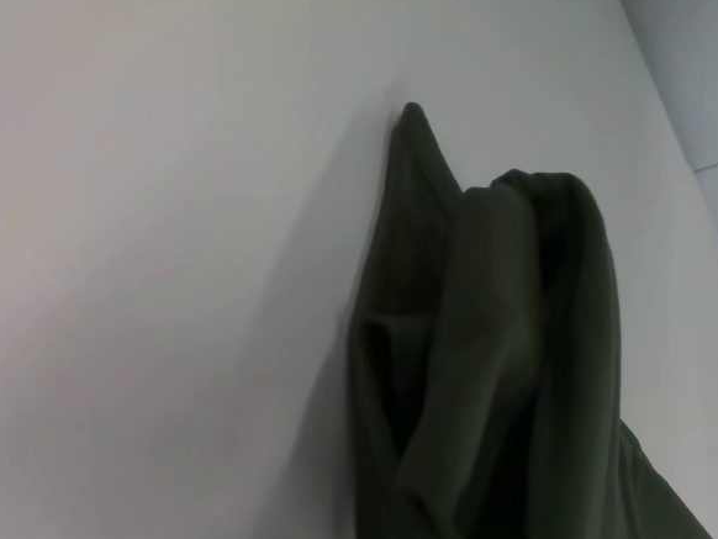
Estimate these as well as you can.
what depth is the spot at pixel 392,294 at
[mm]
251 mm
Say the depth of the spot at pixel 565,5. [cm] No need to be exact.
61 cm
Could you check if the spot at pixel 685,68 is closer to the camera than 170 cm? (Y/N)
Y
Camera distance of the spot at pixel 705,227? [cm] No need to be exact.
93 cm
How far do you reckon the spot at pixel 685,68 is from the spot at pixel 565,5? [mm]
333 mm
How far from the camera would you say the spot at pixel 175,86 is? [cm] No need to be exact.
20 cm
